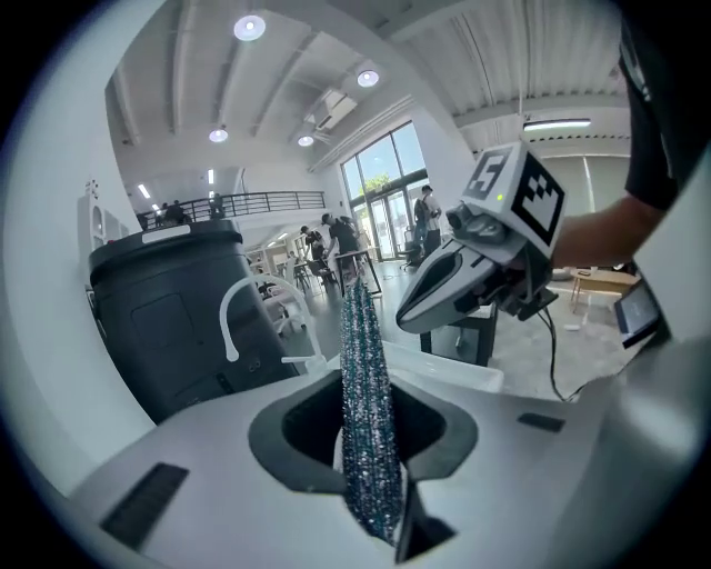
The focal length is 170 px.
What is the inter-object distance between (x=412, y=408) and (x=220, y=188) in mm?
6844

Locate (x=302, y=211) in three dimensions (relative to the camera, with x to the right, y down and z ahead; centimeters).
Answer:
(-232.5, -302.6, 640.6)

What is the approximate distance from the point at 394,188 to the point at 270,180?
443.2 cm

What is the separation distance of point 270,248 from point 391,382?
649.6 cm

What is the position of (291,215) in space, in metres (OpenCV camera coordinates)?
(-2.686, -2.781, 6.122)

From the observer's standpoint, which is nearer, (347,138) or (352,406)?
(352,406)

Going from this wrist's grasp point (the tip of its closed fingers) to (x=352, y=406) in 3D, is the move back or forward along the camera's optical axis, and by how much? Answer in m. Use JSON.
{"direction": "back", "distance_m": 0.042}

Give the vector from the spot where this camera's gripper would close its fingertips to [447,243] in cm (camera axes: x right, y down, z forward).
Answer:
(9.6, -10.1, 6.8)

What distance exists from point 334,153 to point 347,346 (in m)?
7.272

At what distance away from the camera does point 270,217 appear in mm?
5583

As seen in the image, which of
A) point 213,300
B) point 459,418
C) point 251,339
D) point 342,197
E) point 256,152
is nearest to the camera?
point 459,418

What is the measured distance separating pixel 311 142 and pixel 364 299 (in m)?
7.038

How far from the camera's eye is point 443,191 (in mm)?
3934

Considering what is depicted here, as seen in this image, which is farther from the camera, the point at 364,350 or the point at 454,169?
the point at 454,169

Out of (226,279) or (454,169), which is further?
(454,169)

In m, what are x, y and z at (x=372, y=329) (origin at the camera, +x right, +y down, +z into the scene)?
(0.008, 0.027, 0.095)

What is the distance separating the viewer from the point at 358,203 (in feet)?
20.431

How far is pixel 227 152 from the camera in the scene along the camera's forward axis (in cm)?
349.3

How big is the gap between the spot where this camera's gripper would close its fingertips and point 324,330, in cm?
248.5

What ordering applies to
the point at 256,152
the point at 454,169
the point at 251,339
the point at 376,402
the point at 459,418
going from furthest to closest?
the point at 256,152 > the point at 454,169 > the point at 251,339 > the point at 376,402 > the point at 459,418

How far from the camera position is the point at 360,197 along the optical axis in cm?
607.0

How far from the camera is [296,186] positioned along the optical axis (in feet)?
18.946

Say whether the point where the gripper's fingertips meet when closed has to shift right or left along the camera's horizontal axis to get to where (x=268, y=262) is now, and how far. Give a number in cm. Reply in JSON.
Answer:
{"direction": "left", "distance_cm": 318.4}

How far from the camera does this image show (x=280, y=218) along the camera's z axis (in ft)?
19.190

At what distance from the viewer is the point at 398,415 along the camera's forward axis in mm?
68

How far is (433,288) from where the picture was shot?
0.501 ft

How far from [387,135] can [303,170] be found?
11.290 feet
